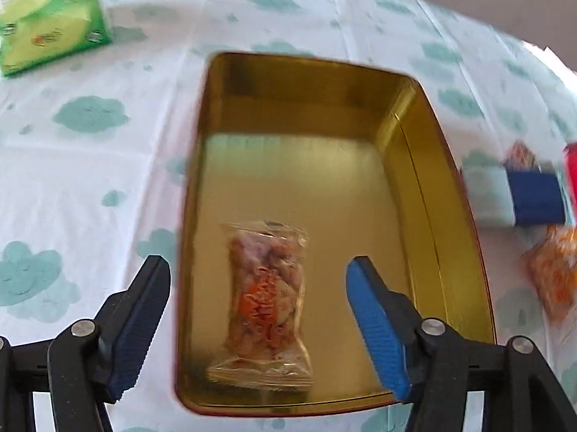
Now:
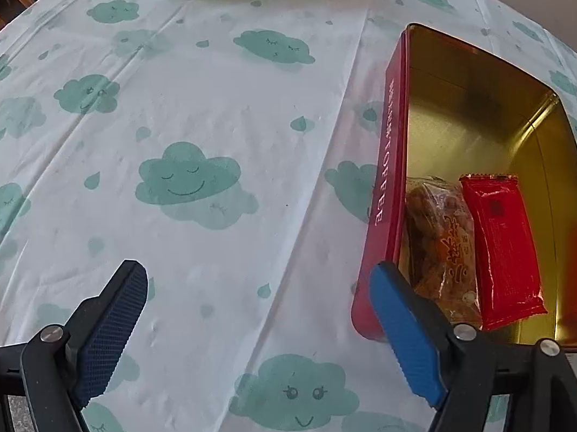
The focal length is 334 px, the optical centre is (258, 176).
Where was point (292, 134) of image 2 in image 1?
[104, 212]
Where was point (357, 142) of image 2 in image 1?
[169, 204]
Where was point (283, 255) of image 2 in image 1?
hidden
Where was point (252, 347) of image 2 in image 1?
hidden
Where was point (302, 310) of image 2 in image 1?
[135, 387]
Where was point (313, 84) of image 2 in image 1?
[124, 148]
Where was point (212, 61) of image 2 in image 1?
[34, 147]
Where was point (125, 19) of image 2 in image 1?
out of view
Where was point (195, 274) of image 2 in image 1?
hidden
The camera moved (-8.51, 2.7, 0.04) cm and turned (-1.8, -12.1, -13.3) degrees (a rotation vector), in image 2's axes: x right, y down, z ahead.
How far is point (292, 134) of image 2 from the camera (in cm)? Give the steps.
Same point in image 1: (104, 212)
Lens distortion: too large to triangulate
Depth by eye: about 22.9 cm
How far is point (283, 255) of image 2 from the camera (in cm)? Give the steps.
Same point in image 1: hidden, so can't triangulate
Depth by eye: about 18.6 cm
